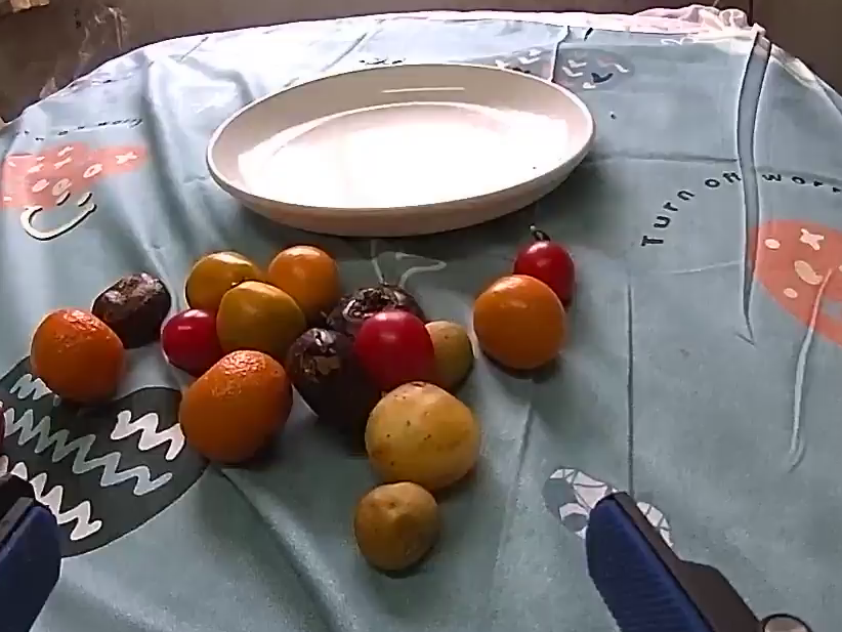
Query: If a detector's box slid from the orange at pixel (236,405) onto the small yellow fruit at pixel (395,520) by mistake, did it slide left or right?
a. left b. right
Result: b. right
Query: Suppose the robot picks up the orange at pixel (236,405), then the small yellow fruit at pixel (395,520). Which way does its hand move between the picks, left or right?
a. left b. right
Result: b. right
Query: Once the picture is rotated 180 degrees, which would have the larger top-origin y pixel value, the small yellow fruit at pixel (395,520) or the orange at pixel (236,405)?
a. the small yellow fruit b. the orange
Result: b. the orange
